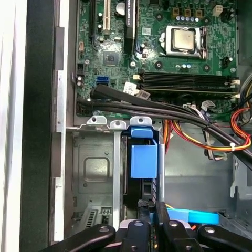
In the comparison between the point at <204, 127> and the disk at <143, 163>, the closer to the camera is the disk at <143, 163>.
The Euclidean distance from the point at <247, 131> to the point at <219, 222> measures 0.14 metres.
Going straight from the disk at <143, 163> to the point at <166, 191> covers 0.18 metres.
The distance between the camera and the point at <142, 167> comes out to 0.16 metres.
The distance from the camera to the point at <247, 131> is 0.28 metres.
